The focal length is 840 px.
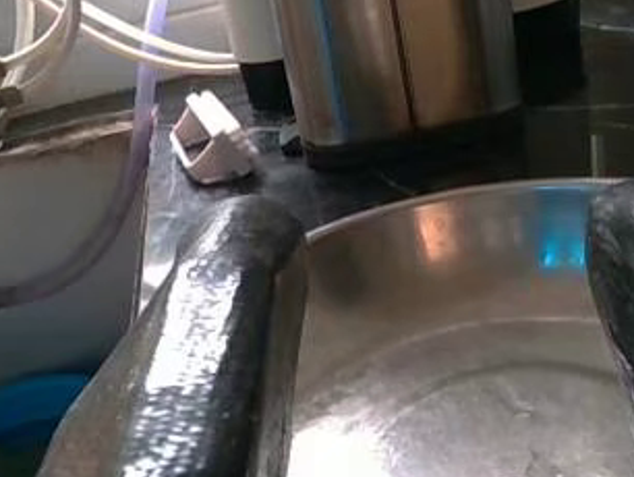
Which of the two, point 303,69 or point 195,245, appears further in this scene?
point 303,69

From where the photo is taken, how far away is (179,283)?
0.238ft

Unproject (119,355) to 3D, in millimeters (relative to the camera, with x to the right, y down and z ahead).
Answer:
(-16, 10, 68)

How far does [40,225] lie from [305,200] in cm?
27.7

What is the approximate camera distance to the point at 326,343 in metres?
0.226

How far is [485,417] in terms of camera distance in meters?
0.204

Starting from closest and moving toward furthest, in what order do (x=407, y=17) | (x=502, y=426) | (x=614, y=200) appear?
(x=614, y=200), (x=502, y=426), (x=407, y=17)

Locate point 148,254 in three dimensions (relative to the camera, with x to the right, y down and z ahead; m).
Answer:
(-0.070, 0.006, 0.336)

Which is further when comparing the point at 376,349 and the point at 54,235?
the point at 54,235

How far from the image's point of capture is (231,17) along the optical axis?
44.5cm

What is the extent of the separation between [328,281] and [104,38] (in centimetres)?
31.6

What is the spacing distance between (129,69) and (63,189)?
9.4cm

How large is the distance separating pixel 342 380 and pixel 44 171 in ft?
1.230

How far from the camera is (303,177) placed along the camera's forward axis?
365 mm

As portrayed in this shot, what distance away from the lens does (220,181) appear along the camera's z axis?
38.3cm

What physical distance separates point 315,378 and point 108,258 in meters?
0.375

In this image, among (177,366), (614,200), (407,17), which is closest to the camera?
(177,366)

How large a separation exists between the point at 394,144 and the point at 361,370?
155mm

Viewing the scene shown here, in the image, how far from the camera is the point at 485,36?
344mm

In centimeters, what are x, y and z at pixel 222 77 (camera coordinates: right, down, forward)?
(-6.0, -10.0, 50.9)

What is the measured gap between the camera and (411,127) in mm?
353

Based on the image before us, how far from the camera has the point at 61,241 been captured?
559 mm

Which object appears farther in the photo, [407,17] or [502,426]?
[407,17]
